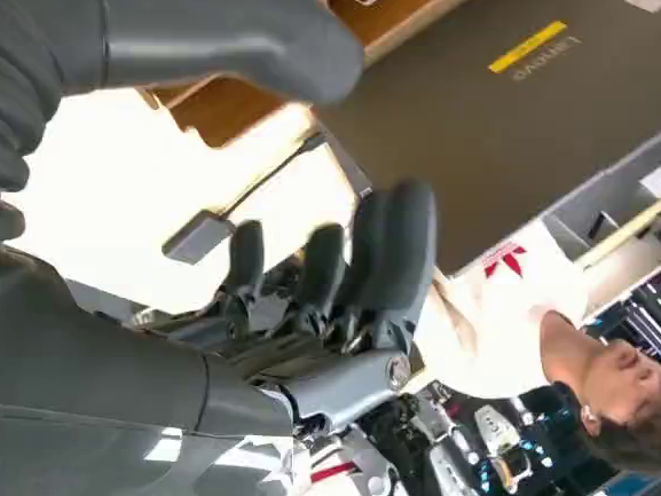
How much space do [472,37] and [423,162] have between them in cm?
14.9

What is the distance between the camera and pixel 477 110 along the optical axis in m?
0.396

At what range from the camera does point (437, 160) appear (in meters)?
0.384

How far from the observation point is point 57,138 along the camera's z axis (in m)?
0.373

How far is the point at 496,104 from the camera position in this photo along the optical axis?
1.279 feet

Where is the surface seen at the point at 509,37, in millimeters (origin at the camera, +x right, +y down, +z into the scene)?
(158, -186, 427)

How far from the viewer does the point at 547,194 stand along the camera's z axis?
0.328 metres

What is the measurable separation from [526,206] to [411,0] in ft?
0.500

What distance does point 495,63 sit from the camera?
0.416 metres

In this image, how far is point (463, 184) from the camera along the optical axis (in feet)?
1.184

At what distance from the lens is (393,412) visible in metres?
2.031

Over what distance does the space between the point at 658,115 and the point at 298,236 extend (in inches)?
18.10

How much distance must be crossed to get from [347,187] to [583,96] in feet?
1.113

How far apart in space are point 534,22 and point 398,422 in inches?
73.39

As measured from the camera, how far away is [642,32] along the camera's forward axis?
371 mm

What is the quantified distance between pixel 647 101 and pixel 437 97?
0.161 meters

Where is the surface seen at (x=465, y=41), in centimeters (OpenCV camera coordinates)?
(12.5, -19.0, 44.7)

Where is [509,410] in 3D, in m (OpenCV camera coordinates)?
(1.557, 1.414, 4.191)
